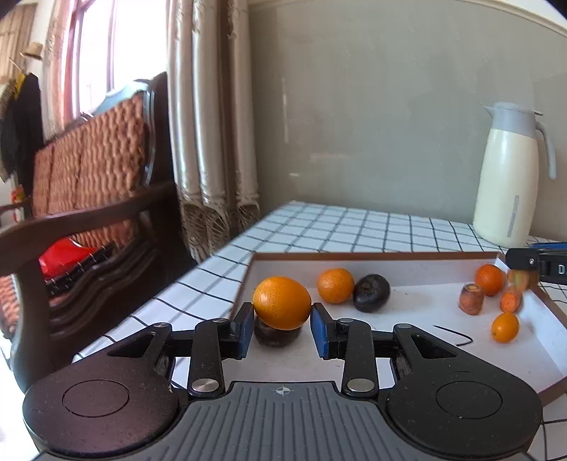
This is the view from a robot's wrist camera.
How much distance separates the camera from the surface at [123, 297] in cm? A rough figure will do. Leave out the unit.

57

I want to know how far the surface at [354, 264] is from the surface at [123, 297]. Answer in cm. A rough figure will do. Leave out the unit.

57

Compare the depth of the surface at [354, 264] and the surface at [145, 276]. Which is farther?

surface at [145, 276]

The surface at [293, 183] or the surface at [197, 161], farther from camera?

surface at [293, 183]

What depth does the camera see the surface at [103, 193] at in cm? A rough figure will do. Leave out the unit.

71

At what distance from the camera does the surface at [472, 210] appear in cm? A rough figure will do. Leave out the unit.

50

